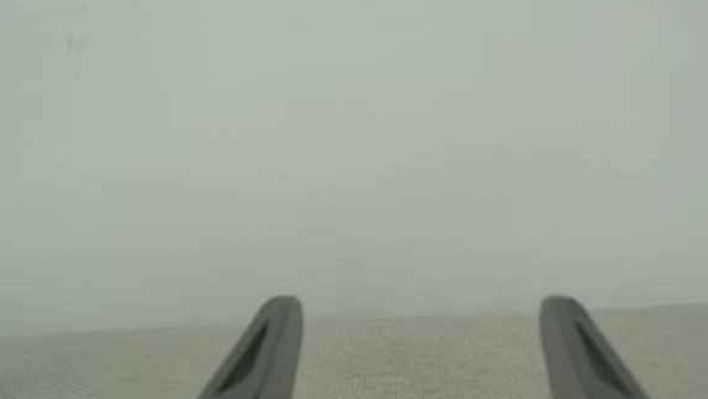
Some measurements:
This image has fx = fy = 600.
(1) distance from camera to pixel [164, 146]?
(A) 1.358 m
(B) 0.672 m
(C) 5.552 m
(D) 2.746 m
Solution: B
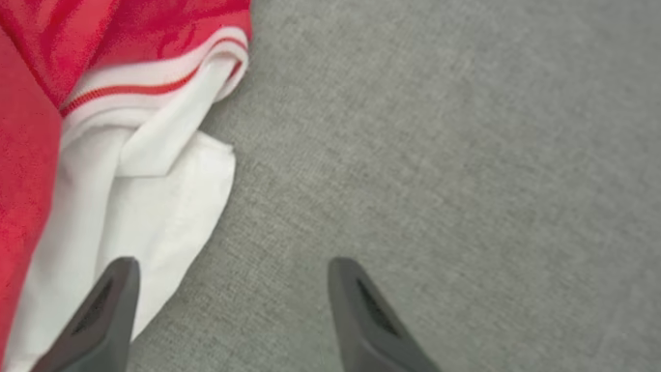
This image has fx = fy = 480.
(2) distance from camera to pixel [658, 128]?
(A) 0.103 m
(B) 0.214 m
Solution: B
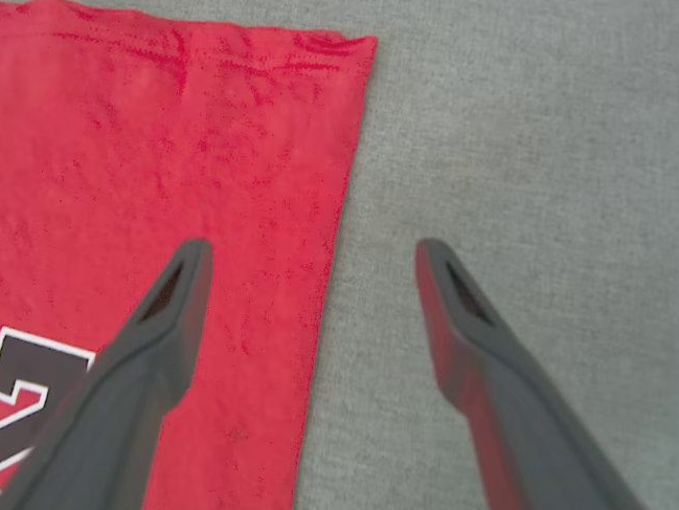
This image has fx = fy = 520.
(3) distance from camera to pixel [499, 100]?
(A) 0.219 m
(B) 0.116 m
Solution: A
